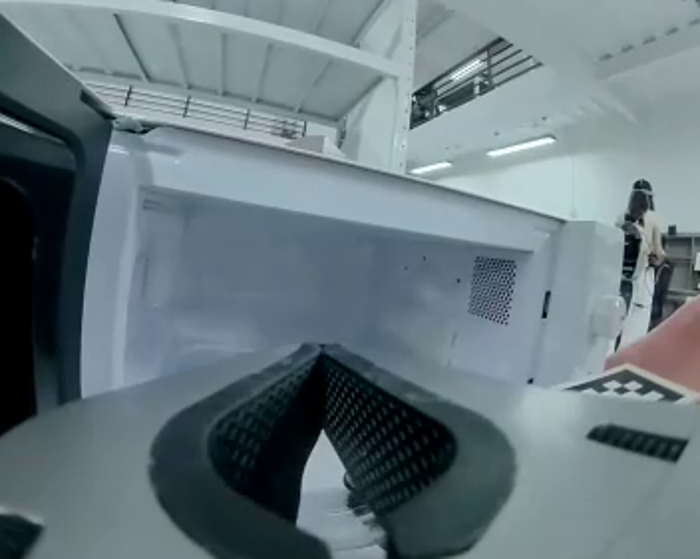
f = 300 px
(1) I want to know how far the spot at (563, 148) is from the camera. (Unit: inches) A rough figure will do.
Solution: 140 inches.
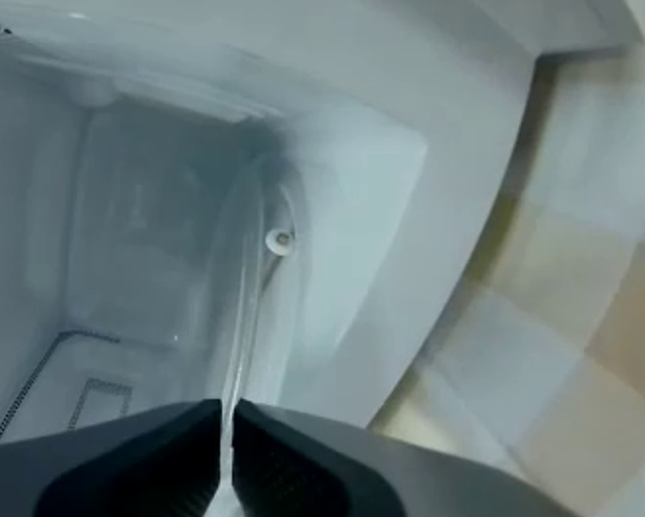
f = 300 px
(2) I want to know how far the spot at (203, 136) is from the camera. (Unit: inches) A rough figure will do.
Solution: 11 inches.
